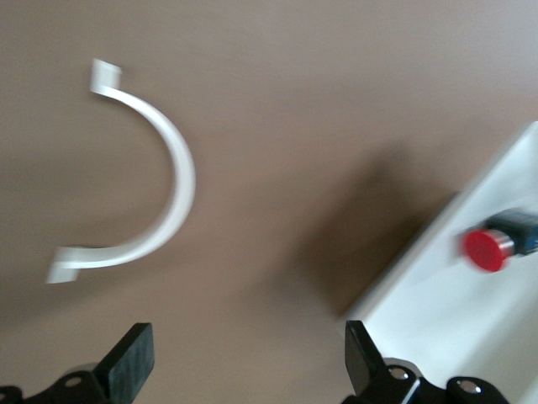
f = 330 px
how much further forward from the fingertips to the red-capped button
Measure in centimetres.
14.0
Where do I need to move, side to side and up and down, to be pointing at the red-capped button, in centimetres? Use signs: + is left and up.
-21.4, +1.1
